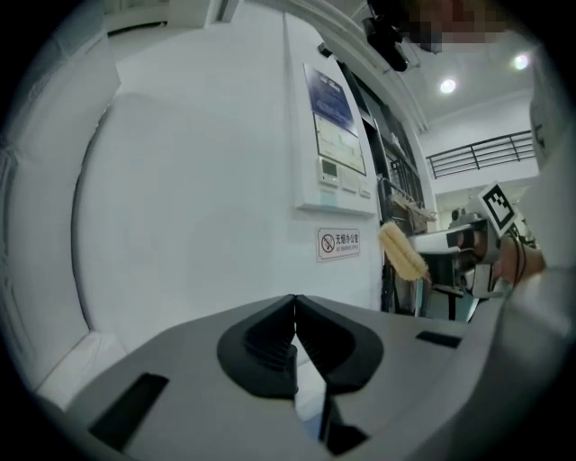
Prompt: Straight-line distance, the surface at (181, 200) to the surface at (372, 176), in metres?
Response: Around 0.779 m, point to point.

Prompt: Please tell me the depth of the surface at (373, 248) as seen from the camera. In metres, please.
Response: I'd say 0.598 m.

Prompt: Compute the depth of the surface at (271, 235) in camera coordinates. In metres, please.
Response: About 0.366 m from the camera.

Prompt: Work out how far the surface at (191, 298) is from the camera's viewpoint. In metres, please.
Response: Looks like 0.250 m.

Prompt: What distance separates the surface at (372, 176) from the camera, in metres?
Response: Its depth is about 0.605 m.

